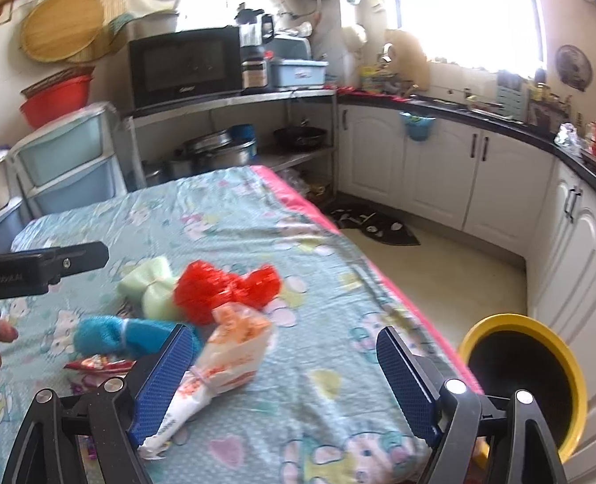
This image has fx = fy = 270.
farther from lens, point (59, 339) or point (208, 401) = Point (59, 339).
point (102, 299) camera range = 0.318 m.
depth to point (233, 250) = 0.414 m.
